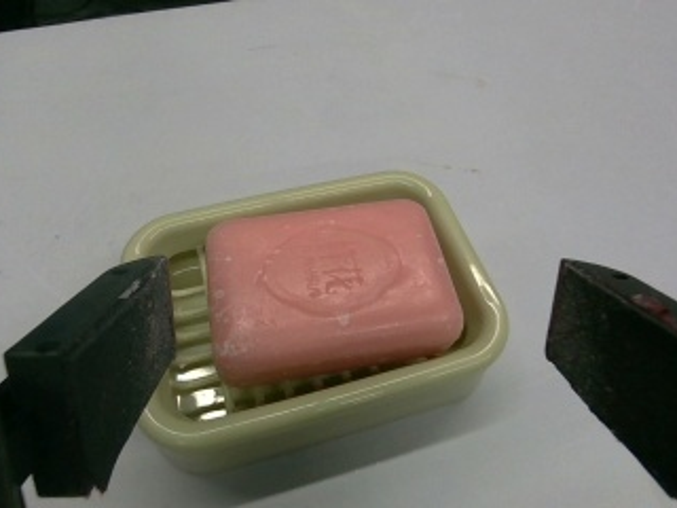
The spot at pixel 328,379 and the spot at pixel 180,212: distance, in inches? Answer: approximately 3.2 inches
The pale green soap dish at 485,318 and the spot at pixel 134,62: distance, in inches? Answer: approximately 9.4 inches
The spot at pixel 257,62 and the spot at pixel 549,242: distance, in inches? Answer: approximately 7.4 inches
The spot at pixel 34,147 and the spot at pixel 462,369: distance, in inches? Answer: approximately 8.8 inches
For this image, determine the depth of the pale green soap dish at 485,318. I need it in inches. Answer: approximately 6.0 inches
